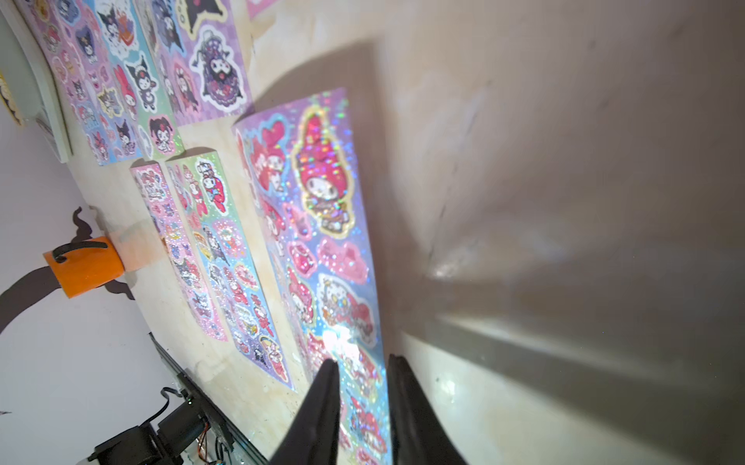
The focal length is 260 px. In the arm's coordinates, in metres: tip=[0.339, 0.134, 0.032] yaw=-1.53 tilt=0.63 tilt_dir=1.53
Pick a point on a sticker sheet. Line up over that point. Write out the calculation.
Sticker sheet: at (198, 175)
Spot straight below the gripper: (378, 354)
Offset right in the picture ≈ -0.145 m
Offset up in the picture ≈ 0.043 m
Picture right, in the arm's axes = (cos(yaw), sin(yaw)) = (cos(-1.53), sin(-1.53)) = (0.041, -0.999)
Picture up, in the arm's axes = (-sin(yaw), cos(yaw)) = (0.999, 0.041)
Move = offset right · picture right + offset up · picture up = -0.145 · (0.041, -0.999) + 0.043 · (0.999, 0.041) = (0.037, 0.147) m
Target = tip + move = (0.339, 0.134) + (0.037, 0.147) = (0.376, 0.281) m
Length of the move = √(0.037² + 0.147²) = 0.152 m
Lined up before moving (within 0.02 m)? 0.152 ≥ 0.02, so no
